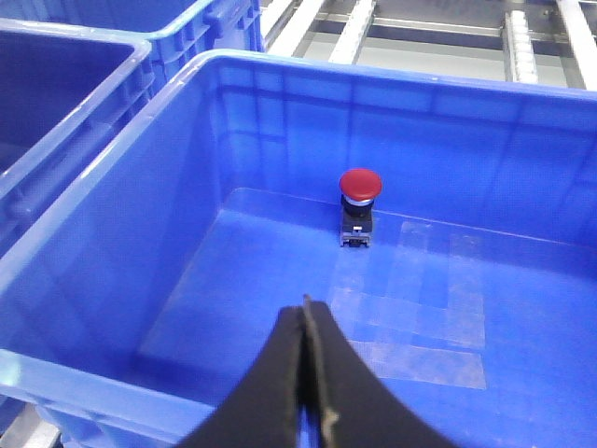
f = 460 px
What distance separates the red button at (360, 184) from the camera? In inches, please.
16.5 in
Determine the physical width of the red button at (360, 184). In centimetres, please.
3.8 cm
